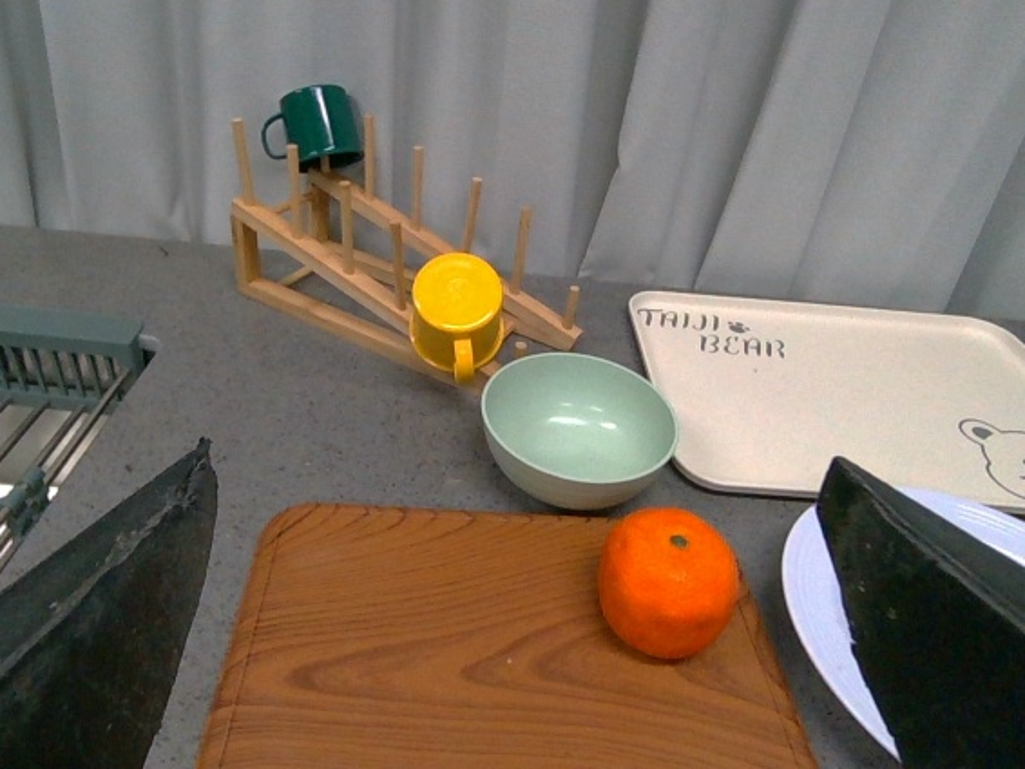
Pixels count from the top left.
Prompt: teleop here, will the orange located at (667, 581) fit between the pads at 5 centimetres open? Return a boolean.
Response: False

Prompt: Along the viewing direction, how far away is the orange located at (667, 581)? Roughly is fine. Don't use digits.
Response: Thirty-seven centimetres

